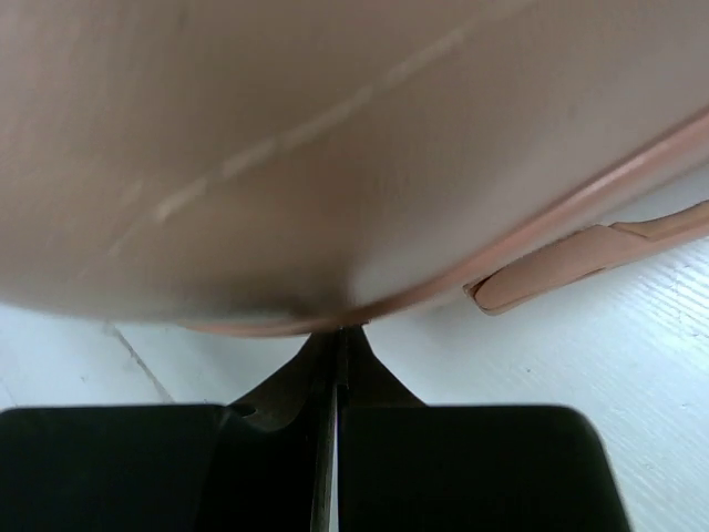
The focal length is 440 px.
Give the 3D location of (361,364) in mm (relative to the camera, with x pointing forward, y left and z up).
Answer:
(99, -1, -21)

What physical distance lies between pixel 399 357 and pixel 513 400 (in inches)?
2.34

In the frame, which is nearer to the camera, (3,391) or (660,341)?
(660,341)

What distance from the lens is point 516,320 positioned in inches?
8.45

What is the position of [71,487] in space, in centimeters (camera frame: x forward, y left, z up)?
(3.0, 2.0, -1.5)

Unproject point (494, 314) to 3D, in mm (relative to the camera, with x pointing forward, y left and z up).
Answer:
(213, -67, -22)

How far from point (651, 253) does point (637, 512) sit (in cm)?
11.3

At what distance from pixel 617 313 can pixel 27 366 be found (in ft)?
1.251

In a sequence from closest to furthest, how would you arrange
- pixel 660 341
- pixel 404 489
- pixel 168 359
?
pixel 404 489 < pixel 660 341 < pixel 168 359

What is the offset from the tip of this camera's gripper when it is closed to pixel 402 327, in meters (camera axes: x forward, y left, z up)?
(0.084, -0.030, -0.012)

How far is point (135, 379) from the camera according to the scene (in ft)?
0.920

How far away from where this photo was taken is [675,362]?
0.191 m

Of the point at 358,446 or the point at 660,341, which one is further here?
the point at 660,341

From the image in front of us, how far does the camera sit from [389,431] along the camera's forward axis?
1.26 inches

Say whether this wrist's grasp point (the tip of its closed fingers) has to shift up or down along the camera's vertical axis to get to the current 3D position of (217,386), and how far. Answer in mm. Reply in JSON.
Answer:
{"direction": "down", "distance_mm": 51}

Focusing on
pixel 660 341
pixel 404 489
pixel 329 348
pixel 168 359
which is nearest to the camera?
pixel 404 489

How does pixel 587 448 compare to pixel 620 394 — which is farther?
pixel 620 394

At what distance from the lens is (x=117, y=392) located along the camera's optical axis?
28.4 cm

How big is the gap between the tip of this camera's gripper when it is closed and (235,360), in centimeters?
13.7

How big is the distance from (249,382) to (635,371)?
0.199m

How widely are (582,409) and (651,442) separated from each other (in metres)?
0.030

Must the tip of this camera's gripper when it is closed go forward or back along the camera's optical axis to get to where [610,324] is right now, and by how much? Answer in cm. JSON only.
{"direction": "forward", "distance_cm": 5.2}

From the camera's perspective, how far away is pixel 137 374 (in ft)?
0.922

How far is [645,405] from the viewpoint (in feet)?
0.630

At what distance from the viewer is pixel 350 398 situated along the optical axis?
0.080 m

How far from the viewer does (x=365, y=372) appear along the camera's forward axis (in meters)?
0.094

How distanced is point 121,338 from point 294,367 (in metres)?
0.242
